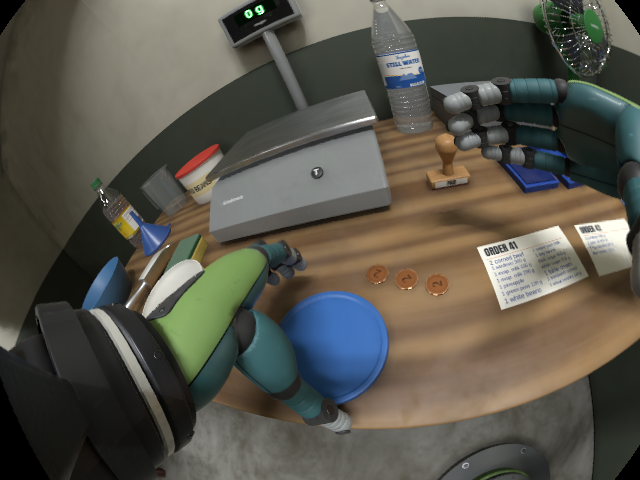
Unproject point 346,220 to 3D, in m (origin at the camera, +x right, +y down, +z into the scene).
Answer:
(0.037, -0.027, 0.314)

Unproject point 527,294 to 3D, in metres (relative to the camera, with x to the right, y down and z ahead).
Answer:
(0.196, 0.052, 0.149)

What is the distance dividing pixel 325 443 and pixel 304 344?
923 mm

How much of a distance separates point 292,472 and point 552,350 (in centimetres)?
111.8

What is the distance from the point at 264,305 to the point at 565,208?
0.419 metres

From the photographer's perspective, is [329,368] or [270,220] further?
[270,220]

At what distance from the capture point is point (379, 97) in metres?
0.492

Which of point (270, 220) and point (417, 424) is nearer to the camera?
point (417, 424)

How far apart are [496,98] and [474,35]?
0.531m

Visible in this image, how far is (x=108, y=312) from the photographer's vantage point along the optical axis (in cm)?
4.9

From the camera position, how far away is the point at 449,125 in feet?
0.429

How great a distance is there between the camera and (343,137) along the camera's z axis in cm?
30.8

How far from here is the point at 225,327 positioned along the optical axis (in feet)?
0.255

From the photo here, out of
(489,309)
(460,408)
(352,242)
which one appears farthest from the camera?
(352,242)

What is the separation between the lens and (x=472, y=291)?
180 millimetres

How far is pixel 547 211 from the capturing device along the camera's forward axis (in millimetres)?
187

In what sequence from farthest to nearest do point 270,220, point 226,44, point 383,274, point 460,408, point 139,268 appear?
point 139,268
point 226,44
point 270,220
point 383,274
point 460,408

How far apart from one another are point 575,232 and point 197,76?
2.799 ft

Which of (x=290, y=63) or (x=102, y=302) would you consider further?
(x=290, y=63)

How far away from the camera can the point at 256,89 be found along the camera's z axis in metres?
0.501

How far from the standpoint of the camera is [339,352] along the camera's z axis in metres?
0.187

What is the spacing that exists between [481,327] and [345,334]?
0.125 m

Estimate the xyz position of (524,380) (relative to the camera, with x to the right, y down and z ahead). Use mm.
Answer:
(164, 113, 106)
